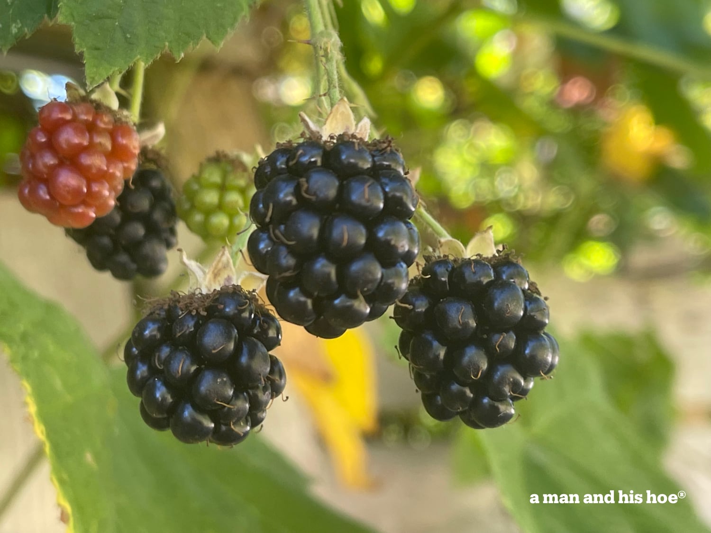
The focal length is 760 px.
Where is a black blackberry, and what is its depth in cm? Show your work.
Position in the image: (332, 231)
Opposite edges: (330, 337), (337, 138)
Span in pixels = √((337 − 330)² + (337 − 138)²) = 199 px
Real span ≈ 2.3 cm
Distance from the camera = focal length × real span / span in pixels = 760 × 2.3 / 199 = 8.8 cm
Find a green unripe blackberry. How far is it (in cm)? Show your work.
Position in the image: (217, 198)
Opposite edges: (202, 237), (233, 158)
Span in pixels = √((233 − 202)² + (237 − 158)²) = 85 px
Real span ≈ 1.4 cm
Distance from the camera = focal length × real span / span in pixels = 760 × 1.4 / 85 = 12.5 cm
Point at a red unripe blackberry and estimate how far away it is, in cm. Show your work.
Position in the image: (76, 163)
Opposite edges: (46, 217), (106, 109)
Span in pixels = √((106 − 46)² + (217 − 109)²) = 124 px
Real span ≈ 1.7 cm
Distance from the camera = focal length × real span / span in pixels = 760 × 1.7 / 124 = 10.4 cm
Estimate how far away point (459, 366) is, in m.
0.10
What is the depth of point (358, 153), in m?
0.09
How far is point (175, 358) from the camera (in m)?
0.10
